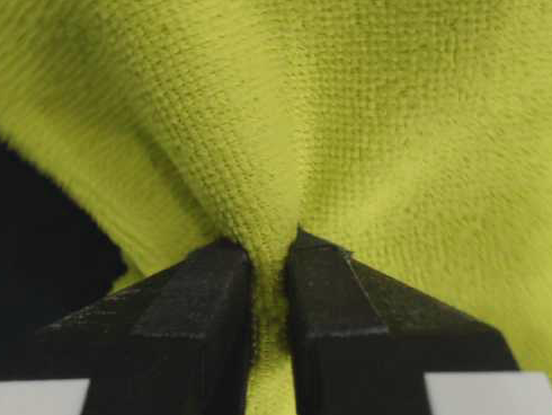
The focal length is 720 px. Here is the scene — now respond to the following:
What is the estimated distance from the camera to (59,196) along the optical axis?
0.470ft

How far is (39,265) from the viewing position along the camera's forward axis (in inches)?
5.84

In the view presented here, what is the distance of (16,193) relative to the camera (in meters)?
0.143

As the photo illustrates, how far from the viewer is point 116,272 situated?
0.152 metres

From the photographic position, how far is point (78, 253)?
14.7cm
